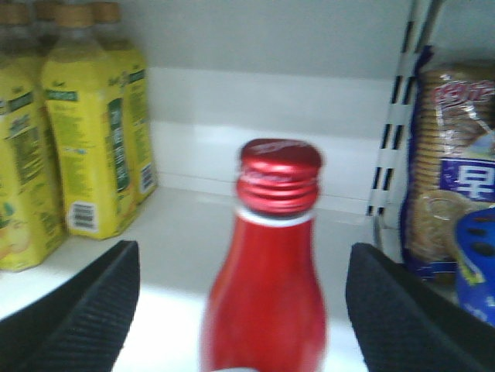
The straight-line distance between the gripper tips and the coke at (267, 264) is 0.3 in.
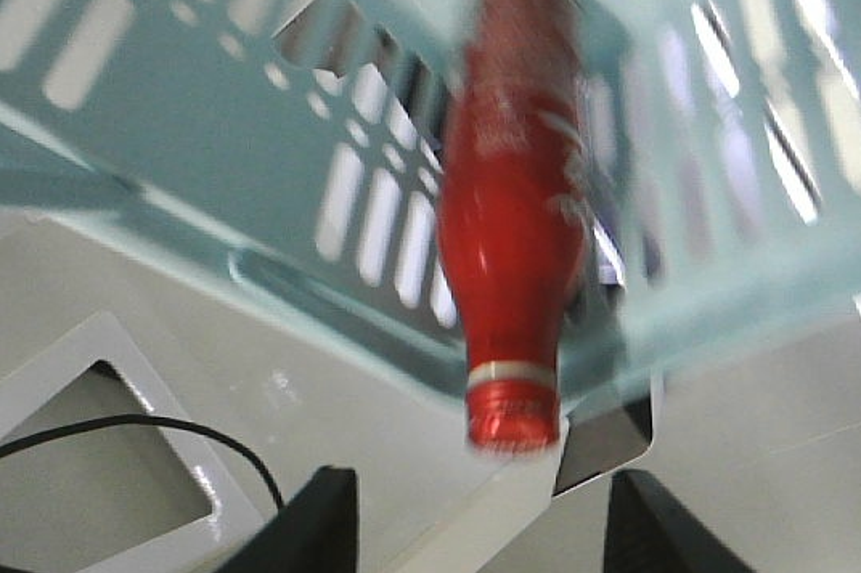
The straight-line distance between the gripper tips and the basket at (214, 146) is 7.4 in.
